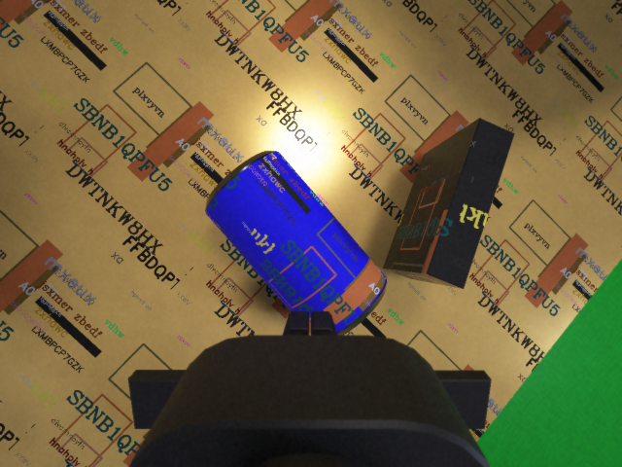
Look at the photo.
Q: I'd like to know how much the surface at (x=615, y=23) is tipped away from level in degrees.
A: 0
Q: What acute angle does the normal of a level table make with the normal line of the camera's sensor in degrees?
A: 7
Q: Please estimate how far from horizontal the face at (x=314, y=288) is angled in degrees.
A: 20
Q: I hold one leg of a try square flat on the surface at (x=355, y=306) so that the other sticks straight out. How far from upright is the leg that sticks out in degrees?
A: 0
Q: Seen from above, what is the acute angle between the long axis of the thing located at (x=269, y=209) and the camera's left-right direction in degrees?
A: 49
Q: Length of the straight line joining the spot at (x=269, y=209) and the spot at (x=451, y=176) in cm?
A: 11.8
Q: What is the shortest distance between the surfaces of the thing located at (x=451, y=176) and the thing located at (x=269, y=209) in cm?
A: 1.1
